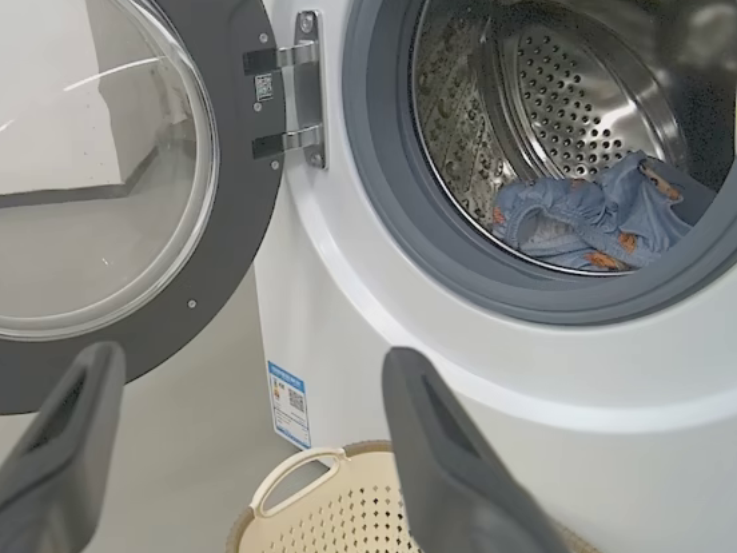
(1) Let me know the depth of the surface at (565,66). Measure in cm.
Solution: Depth: 77.5 cm.
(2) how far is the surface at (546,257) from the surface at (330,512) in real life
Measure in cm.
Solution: That's roughly 30.4 cm.
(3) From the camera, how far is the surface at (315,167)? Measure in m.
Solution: Depth: 0.608 m.
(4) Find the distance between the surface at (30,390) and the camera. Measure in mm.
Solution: 495 mm, roughly.
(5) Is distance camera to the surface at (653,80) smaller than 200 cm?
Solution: yes
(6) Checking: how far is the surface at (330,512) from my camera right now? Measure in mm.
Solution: Maybe 616 mm.
